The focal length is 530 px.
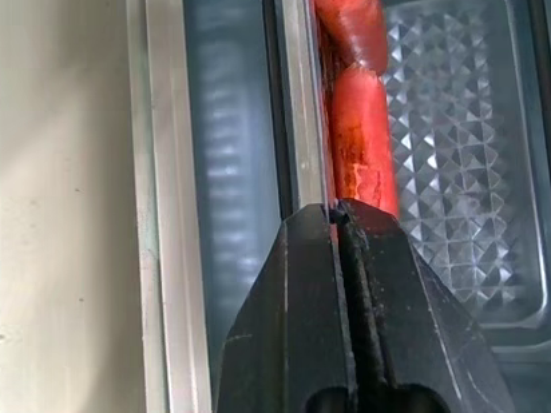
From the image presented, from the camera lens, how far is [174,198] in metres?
0.156

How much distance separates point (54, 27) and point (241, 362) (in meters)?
0.199

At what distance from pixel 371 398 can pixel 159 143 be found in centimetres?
11.0

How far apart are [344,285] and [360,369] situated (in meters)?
0.014

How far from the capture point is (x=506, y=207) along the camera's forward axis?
0.281 meters

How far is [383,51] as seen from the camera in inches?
5.38

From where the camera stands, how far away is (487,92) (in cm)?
28.6

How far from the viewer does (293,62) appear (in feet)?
0.353

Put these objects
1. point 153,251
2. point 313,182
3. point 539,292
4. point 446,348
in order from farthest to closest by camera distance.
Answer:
point 539,292 > point 153,251 > point 313,182 > point 446,348

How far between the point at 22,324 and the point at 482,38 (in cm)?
26.6

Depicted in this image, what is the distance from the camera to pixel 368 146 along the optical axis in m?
0.123

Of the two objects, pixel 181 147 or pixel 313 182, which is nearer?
pixel 313 182

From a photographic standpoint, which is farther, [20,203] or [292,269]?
[20,203]

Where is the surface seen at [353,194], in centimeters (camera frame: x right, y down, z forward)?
(1.8, -0.3, 12.0)

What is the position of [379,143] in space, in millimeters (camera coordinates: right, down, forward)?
(25, -15, 124)

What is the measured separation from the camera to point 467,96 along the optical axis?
297 mm

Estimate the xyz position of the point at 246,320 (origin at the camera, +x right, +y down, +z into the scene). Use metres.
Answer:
(-0.004, 0.014, 0.068)

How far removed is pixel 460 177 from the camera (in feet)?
1.005

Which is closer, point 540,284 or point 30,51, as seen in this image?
point 30,51

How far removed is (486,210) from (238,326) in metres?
0.249

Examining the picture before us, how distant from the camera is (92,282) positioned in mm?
218

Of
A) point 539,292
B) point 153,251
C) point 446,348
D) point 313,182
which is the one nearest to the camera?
point 446,348

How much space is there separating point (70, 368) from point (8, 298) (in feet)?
0.122
